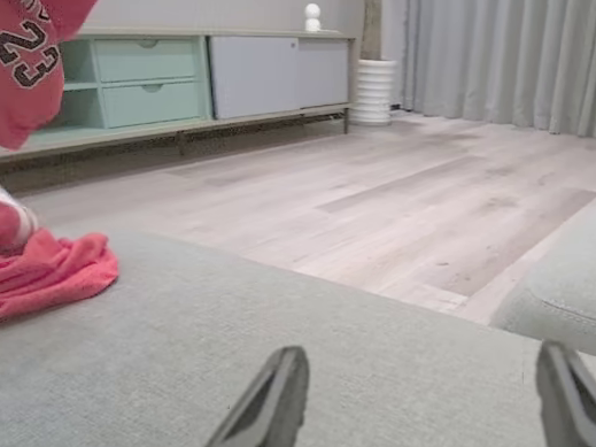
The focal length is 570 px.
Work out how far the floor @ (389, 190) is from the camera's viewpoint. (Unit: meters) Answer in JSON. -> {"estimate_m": 2.14}
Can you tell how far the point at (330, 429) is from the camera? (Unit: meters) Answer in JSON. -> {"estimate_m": 0.26}
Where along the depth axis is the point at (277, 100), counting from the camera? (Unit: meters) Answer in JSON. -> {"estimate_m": 2.77}
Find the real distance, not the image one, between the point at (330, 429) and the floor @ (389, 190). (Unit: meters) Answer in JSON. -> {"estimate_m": 1.92}
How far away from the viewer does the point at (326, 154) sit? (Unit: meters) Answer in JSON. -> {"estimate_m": 2.72}
